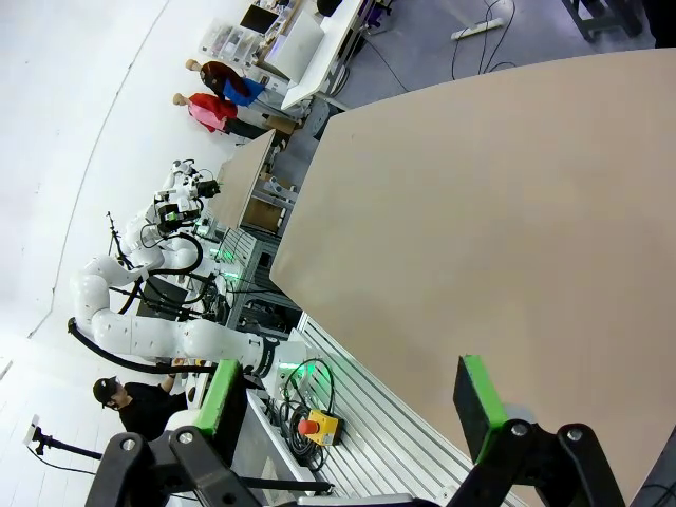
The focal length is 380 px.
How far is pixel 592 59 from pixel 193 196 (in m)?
1.24

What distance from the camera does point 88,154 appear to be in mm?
4424

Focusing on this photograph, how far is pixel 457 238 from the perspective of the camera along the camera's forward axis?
590 millimetres

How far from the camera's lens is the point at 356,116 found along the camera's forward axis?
1.08m

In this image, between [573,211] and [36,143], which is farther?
[36,143]

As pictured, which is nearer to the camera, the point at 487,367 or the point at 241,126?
the point at 487,367

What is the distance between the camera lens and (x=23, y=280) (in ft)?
13.63

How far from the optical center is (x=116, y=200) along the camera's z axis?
4.77 meters

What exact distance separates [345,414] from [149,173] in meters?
5.15

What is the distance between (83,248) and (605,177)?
5792 mm

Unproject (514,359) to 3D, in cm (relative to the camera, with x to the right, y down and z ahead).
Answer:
(22.0, 12.4, 43.7)

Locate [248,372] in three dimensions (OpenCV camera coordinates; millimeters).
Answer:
(-278, 341, 1121)

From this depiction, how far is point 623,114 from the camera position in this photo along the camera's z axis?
1.235ft

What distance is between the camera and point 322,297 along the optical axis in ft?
3.00

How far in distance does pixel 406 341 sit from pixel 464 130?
0.39 metres

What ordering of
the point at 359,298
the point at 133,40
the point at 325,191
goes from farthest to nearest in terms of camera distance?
the point at 133,40 > the point at 325,191 > the point at 359,298

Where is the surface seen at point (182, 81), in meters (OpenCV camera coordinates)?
(-2.321, -2.648, 4.913)

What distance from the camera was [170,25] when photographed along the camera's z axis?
4600 millimetres

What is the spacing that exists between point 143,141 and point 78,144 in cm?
97.4

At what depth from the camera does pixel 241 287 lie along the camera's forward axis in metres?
2.14

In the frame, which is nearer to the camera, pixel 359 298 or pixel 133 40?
pixel 359 298

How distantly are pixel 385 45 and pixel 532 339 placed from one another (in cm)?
362.2

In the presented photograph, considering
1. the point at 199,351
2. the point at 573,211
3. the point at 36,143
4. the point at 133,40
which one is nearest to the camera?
the point at 573,211
